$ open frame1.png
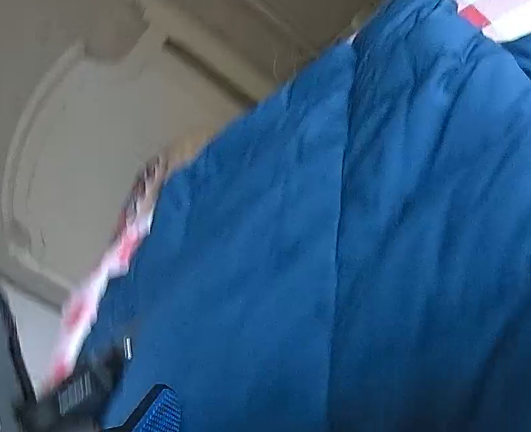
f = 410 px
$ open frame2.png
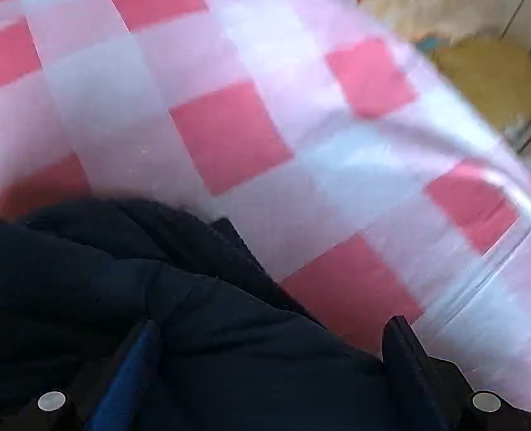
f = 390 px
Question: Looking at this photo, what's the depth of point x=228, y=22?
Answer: Looking through the camera, point x=228, y=22 is about 0.24 m away.

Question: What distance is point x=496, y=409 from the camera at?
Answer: The distance between the camera and point x=496, y=409 comes out to 0.07 m.

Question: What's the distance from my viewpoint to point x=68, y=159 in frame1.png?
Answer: Point x=68, y=159 in frame1.png appears at a camera distance of 1.43 m.

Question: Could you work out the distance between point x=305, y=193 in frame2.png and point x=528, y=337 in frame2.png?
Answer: A straight line from point x=305, y=193 in frame2.png to point x=528, y=337 in frame2.png would be 0.16 m long.

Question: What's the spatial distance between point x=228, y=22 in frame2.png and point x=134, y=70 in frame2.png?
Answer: The 3D distance between point x=228, y=22 in frame2.png and point x=134, y=70 in frame2.png comes to 0.07 m.

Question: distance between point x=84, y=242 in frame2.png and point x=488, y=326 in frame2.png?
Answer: distance from point x=84, y=242 in frame2.png to point x=488, y=326 in frame2.png is roughly 0.21 m

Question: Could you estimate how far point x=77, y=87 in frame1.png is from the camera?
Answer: The distance between the lens and point x=77, y=87 in frame1.png is 1.22 m.

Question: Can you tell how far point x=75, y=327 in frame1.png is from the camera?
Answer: From the look of it, point x=75, y=327 in frame1.png is 0.64 m from the camera.

